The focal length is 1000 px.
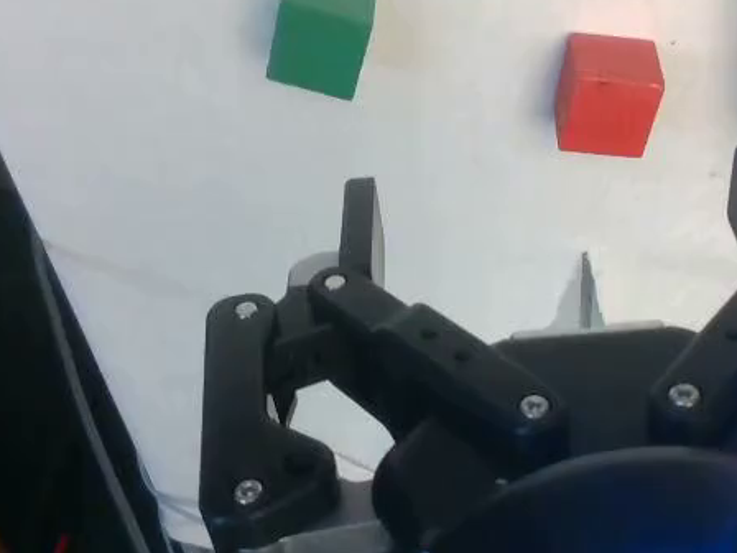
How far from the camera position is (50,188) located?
69.1cm

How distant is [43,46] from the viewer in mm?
617

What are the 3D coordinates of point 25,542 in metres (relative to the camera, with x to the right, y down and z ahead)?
(-0.410, 0.320, 1.225)

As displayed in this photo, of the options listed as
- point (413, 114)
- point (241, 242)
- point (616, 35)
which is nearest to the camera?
point (616, 35)

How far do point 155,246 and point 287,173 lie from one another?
11.9 centimetres

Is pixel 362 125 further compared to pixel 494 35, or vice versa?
pixel 362 125

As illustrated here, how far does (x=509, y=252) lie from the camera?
0.699 m

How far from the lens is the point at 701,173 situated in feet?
2.105

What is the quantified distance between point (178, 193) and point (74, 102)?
0.086 m

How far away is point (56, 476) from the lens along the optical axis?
4.154ft

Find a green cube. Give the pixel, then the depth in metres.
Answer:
[323, 27], 0.535 metres

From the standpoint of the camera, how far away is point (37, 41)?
615mm

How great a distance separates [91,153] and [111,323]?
0.159 meters

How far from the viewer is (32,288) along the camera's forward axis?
139.5cm

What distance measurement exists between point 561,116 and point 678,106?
8.3 cm

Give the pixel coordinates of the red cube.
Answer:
(609, 94)

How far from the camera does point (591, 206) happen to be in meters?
0.666

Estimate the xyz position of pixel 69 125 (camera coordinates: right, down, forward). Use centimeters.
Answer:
(-18.8, -9.4, 65.5)

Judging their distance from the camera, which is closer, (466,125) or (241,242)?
(466,125)
